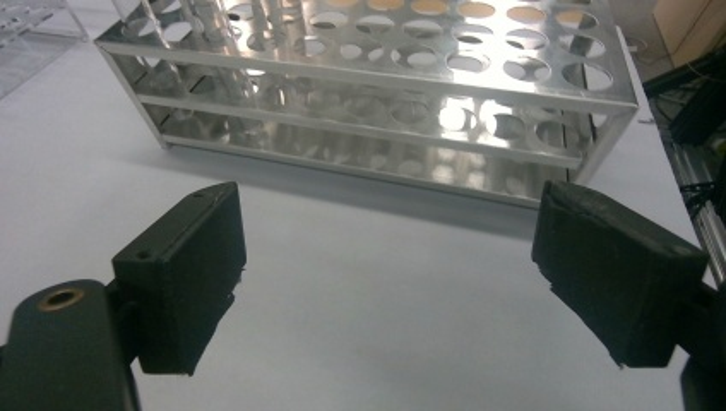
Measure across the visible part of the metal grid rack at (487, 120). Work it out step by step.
True span ≈ 24.1 cm
Edge pixels: (136, 102), (636, 102)
Span in pixels = 636 - 136 = 500 px
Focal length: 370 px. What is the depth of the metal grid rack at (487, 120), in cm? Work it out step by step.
Distance = focal length × true span / span in pixels = 370 × 24.1 / 500 = 17.8 cm
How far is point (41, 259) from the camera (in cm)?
19.1
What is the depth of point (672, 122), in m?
1.204
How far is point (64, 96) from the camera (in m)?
0.277
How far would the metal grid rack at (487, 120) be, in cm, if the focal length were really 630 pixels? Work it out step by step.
Distance = focal length × true span / span in pixels = 630 × 24.1 / 500 = 30.4 cm
